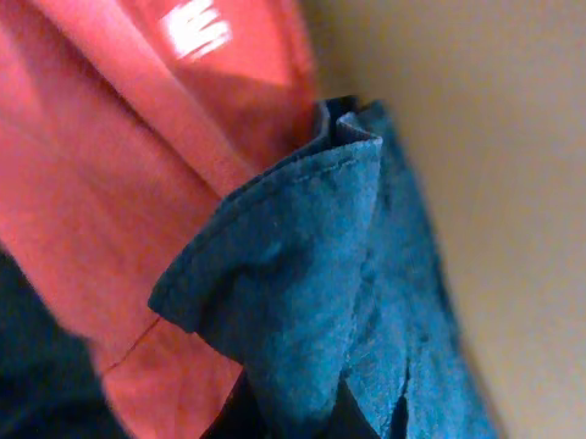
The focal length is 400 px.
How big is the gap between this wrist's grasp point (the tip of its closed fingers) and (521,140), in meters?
0.265

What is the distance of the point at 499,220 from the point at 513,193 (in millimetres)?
25

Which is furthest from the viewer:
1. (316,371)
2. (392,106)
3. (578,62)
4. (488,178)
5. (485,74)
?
(392,106)

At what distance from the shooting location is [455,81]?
29.1 centimetres

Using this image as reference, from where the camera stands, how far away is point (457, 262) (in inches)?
13.80

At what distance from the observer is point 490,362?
1.225ft

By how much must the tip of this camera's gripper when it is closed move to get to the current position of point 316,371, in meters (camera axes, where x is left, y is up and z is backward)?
(-0.006, 0.006, 0.021)

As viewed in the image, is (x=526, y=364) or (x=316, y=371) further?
(x=526, y=364)

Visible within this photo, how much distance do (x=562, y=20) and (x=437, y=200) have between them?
149 millimetres

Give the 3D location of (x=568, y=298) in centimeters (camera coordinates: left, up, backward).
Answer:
(-21.4, -6.1, -30.8)

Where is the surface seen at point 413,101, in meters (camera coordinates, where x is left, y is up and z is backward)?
(-0.095, 0.093, -0.314)

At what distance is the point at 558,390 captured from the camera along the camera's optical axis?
344 millimetres

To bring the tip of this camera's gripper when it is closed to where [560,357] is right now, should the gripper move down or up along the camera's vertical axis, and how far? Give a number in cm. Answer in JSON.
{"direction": "down", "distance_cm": 8.1}

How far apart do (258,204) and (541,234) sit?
0.288m

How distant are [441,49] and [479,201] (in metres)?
0.121

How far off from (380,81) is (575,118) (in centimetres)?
13.8

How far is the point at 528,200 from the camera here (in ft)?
0.970

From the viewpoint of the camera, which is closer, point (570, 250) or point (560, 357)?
point (570, 250)

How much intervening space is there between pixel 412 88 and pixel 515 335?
23.2 centimetres

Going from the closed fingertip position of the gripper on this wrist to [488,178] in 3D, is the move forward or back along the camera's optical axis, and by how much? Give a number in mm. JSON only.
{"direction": "forward", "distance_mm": 210}

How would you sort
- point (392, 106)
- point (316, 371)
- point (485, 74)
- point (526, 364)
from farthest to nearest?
point (526, 364) > point (392, 106) > point (485, 74) > point (316, 371)

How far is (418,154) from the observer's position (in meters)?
0.330

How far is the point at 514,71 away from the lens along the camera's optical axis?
267 mm

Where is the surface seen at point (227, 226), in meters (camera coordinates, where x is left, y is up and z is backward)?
(0.015, -0.001, -0.090)

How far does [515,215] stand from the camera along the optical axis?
30.5 cm

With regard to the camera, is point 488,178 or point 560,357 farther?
point 560,357

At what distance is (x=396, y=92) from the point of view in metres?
0.318
